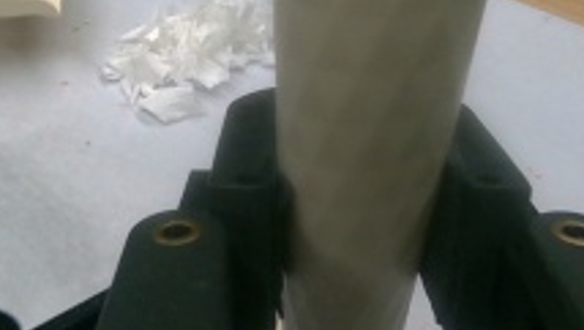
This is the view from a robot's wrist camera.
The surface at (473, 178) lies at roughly 8 cm from the camera.
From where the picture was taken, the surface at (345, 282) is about 9 cm away.
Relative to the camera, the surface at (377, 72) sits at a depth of 7 cm.
